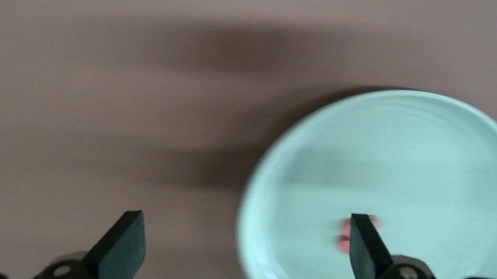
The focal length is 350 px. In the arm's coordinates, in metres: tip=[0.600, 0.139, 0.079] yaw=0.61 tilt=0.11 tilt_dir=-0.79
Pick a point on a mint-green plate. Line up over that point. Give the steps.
Mint-green plate: pixel (452, 146)
Where the gripper would land: (254, 153)
Offset right in the image ≈ 0.135 m
Offset up in the image ≈ 0.005 m
Image right, in the arm's axes = (cos(yaw), sin(yaw)) = (cos(0.61), sin(0.61)) = (0.820, 0.573)
Image up, in the arm's axes = (-sin(yaw), cos(yaw)) = (-0.573, 0.820)
Move = offset right · image right + offset up · image up = 0.135 · (0.820, 0.573) + 0.005 · (-0.573, 0.820) = (0.108, 0.081) m
Goal = tip + move = (0.600, 0.139) + (0.108, 0.081) = (0.708, 0.220) m
Distance to move = √(0.108² + 0.081²) = 0.135 m
Already lined up (within 0.02 m)? 0.135 ≥ 0.02, so no
